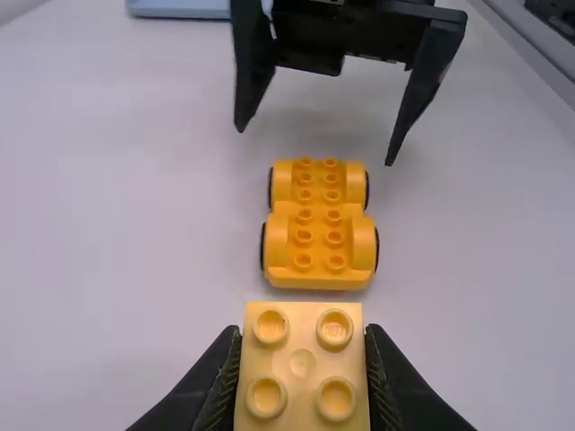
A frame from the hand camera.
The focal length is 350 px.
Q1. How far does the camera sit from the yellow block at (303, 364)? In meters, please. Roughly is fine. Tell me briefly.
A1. Roughly 0.09 m.

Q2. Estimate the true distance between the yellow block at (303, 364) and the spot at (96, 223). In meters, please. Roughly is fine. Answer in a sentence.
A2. I'd say 0.19 m.

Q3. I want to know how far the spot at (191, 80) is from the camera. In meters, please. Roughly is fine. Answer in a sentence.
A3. It's about 0.36 m away.

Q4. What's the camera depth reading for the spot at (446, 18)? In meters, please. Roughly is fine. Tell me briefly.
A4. 0.19 m.

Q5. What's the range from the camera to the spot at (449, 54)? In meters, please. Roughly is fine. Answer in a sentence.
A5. The camera is 0.19 m from the spot at (449, 54).

